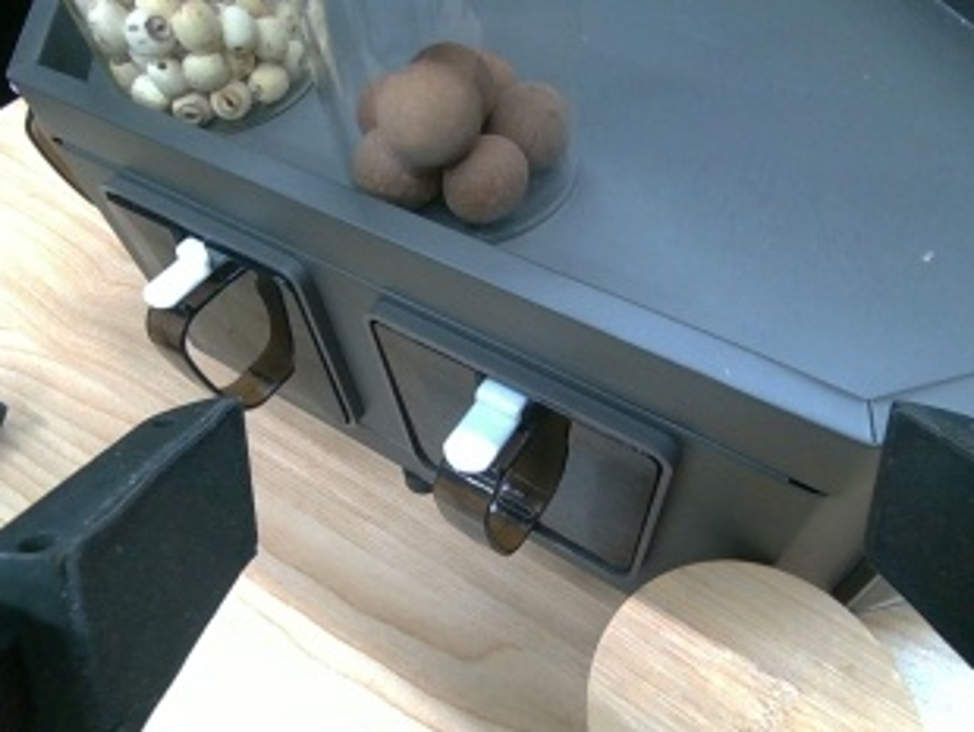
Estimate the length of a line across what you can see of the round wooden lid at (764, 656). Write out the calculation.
Real span ≈ 6.3 cm
Opposite edges: (595, 656), (893, 656)
Span in pixels = 893 - 595 = 298 px
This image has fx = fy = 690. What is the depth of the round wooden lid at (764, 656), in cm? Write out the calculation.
Distance = focal length · real span / span in pixels = 690 · 6.3 / 298 = 14.6 cm
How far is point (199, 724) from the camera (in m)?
0.224
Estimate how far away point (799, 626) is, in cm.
14.9
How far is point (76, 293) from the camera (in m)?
0.347
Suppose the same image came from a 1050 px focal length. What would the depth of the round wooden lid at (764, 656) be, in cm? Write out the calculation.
Distance = focal length · real span / span in pixels = 1050 · 6.3 / 298 = 22.2 cm
